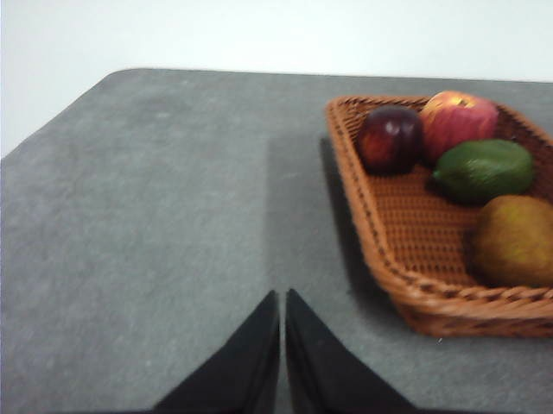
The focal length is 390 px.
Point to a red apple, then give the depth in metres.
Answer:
[456, 124], 0.355 metres

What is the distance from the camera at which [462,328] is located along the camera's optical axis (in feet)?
0.745

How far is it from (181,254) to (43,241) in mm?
108

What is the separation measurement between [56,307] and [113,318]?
0.039 metres

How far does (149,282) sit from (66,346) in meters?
0.061

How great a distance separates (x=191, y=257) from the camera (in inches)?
11.54

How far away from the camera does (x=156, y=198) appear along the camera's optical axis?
0.355 meters

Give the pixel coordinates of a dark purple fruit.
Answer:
(390, 138)

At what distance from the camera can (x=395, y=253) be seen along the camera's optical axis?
290mm

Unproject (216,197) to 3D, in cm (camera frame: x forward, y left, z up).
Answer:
(36.0, 6.1, 0.9)

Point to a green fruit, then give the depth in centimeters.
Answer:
[483, 170], 31.7 centimeters

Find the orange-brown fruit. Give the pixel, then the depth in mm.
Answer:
(517, 240), 242 mm

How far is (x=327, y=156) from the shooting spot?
1.425 feet

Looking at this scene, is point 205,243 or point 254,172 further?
point 254,172

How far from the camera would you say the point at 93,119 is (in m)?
0.500

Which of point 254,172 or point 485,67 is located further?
point 485,67

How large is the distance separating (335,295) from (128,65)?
59.5 centimetres

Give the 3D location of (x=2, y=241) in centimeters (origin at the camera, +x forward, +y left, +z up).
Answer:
(30.0, 21.4, -2.6)

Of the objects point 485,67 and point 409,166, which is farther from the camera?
point 485,67

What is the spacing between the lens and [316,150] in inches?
17.55

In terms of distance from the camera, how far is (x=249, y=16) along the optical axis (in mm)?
639
